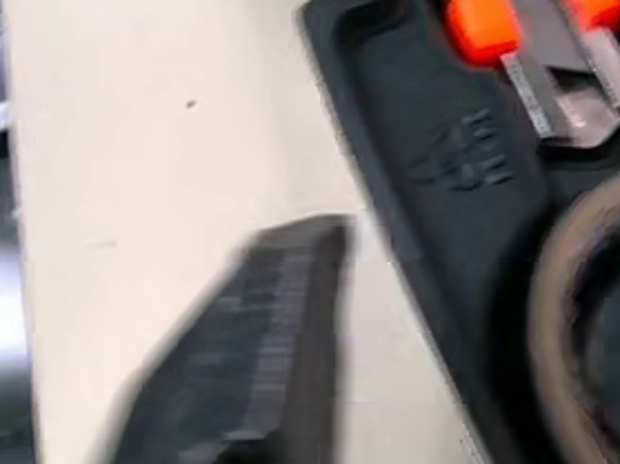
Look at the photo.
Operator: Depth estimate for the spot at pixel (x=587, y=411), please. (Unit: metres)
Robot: 0.113 m
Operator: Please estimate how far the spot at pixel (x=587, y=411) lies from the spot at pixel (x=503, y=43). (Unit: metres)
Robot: 0.059 m
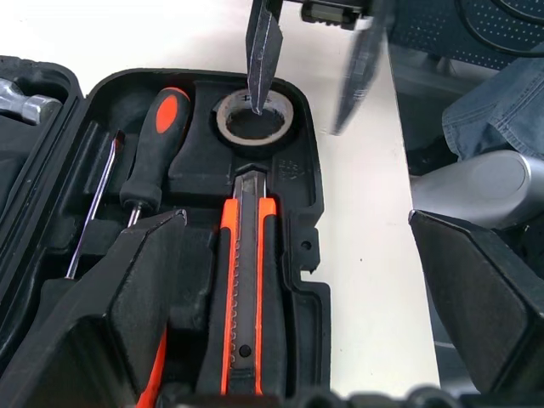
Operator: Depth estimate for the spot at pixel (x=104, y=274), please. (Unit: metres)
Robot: 0.066 m
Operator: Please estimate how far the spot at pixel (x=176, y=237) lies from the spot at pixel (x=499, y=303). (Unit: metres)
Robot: 0.080 m
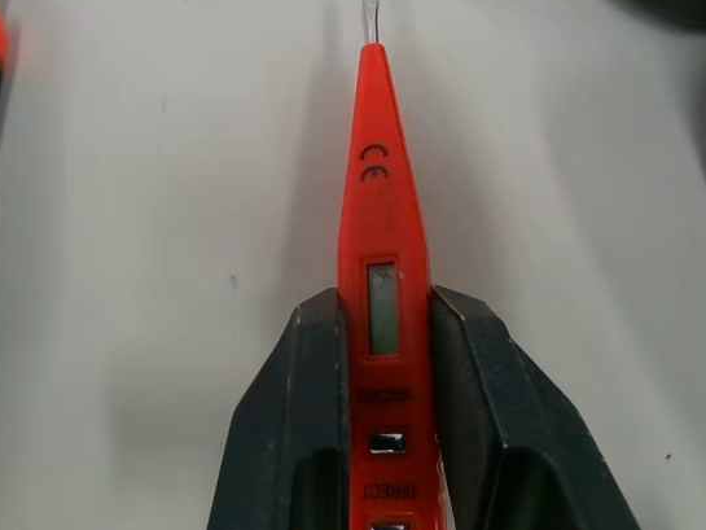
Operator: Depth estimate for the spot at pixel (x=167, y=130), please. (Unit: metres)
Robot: 0.113 m
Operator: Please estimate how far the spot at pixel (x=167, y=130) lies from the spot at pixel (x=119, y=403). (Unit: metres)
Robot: 0.059 m
